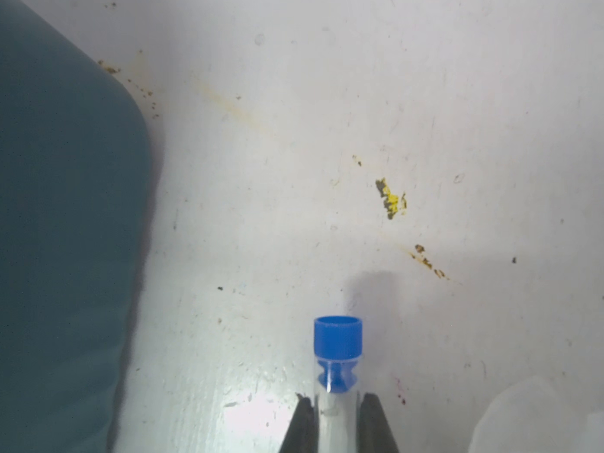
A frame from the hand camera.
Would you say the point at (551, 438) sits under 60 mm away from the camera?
No

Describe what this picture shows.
A dark gripper holds a clear tube with a blue cap above a stained, pale surface, with a large dark teal object on the left and something whitish at the lower right.

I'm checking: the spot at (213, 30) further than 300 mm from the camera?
No

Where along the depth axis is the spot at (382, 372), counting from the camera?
Approx. 99 mm

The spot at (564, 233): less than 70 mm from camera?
No

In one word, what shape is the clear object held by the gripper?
Cylindrical

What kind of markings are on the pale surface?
Small scattered stains and specks

